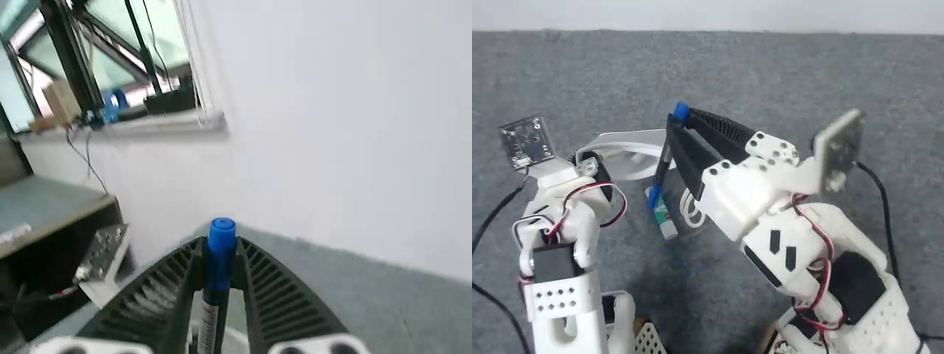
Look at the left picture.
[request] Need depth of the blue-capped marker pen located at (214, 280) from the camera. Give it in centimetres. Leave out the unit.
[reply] 12.7
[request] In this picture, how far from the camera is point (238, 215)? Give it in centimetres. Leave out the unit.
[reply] 84.6
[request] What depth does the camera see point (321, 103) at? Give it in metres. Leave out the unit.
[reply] 0.547
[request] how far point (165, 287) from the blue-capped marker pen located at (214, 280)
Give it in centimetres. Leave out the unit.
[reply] 3.3
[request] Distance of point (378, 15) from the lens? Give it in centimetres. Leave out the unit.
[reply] 43.4
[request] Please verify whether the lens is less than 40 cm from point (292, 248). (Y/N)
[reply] N
